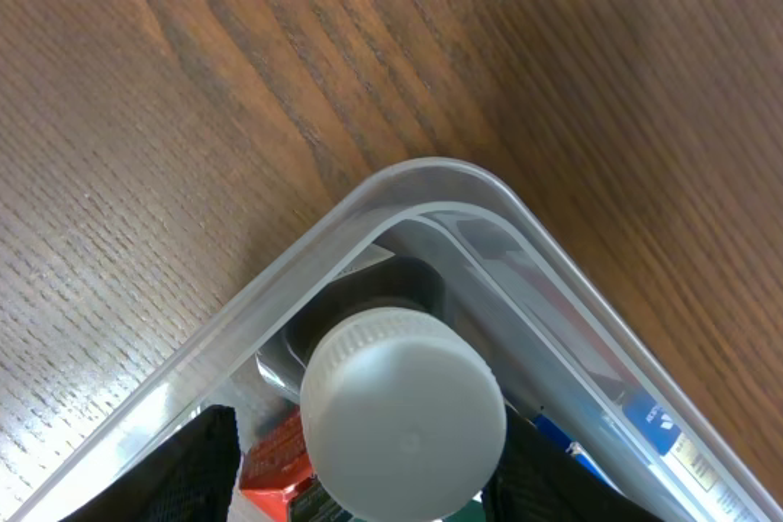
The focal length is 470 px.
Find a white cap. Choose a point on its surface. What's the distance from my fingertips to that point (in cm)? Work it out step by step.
Where the fingertips would meet: at (342, 428), depth ~ 9.5 cm
White cap: at (403, 405), depth ~ 6.9 cm
Ahead = object depth - fingertip depth = 6.9 - 9.5 = -2.6 cm
Right of the fingertips ~ 0.9 cm
Down from the fingertips ~ -1.3 cm
Distance = sqrt(ahead**2 + right**2 + down**2) = sqrt((-2.6)**2 + 0.9**2 + (-1.3)**2) = 3.0 cm
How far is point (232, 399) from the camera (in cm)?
18.0
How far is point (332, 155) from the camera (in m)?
0.173
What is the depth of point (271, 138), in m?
0.170
